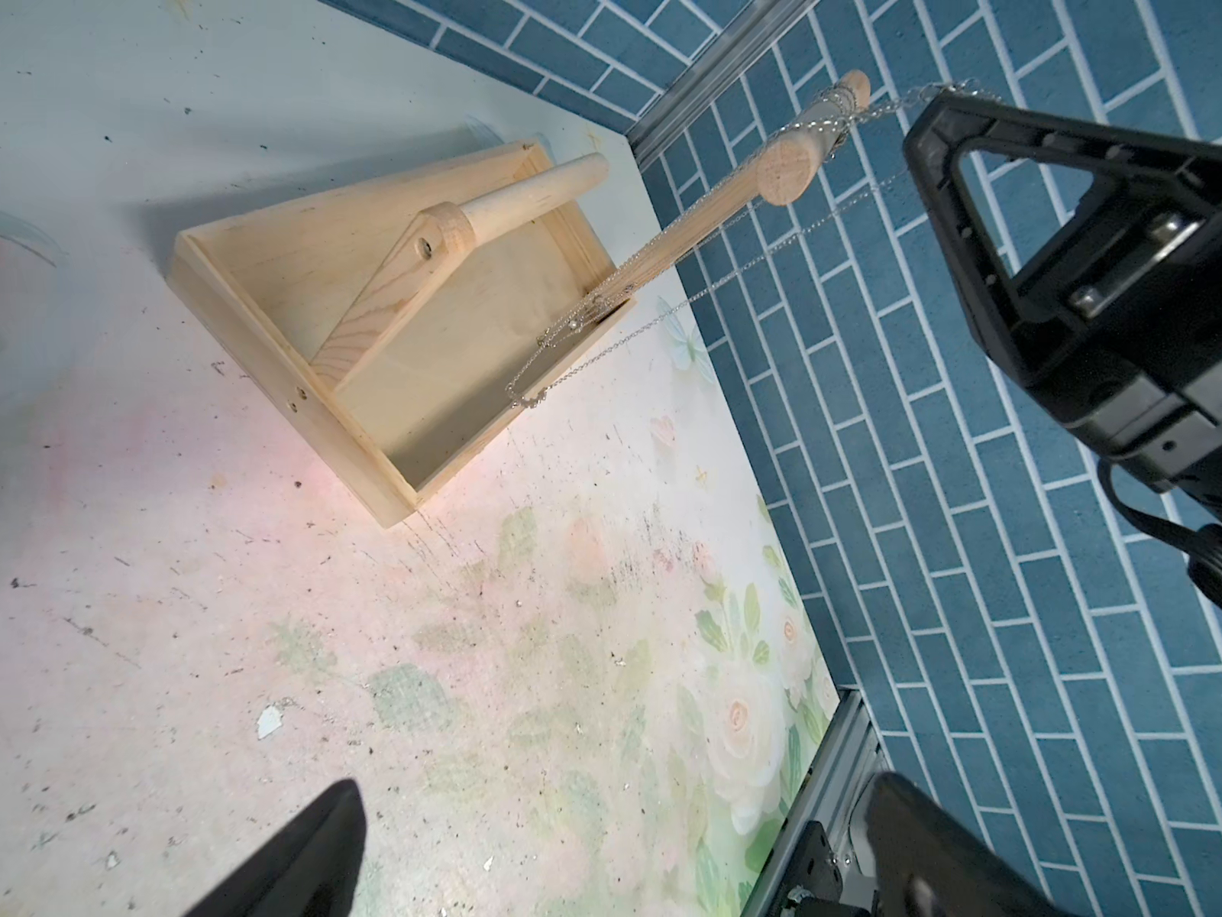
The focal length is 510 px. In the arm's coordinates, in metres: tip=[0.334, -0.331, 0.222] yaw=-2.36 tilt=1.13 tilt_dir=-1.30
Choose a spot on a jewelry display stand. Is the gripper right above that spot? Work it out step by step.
Jewelry display stand: at (249, 338)
Spot straight below the gripper: (275, 765)
Offset right in the image ≈ -0.061 m
Offset up in the image ≈ 0.172 m
Image right, in the arm's axes = (cos(yaw), sin(yaw)) = (cos(-2.36), sin(-2.36)) = (-0.710, -0.704)
Image up, in the arm's axes = (-sin(yaw), cos(yaw)) = (0.704, -0.710)
Move = offset right × image right + offset up × image up = -0.061 × (-0.710, -0.704) + 0.172 × (0.704, -0.710) = (0.164, -0.079) m
New position = tip + move = (0.334, -0.331) + (0.164, -0.079) = (0.498, -0.410) m
Distance to move = √(0.164² + (-0.079)²) = 0.182 m
Lined up (within 0.02 m)? 0.182 ≥ 0.02, so no
